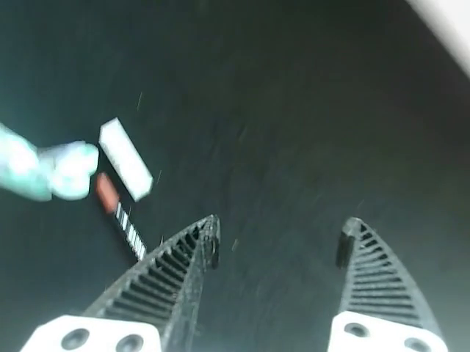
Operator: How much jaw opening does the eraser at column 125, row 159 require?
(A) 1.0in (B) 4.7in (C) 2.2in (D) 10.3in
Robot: (A)
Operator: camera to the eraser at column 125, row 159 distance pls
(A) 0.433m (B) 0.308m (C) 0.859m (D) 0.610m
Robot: (B)
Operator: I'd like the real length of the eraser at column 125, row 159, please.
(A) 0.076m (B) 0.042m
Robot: (A)
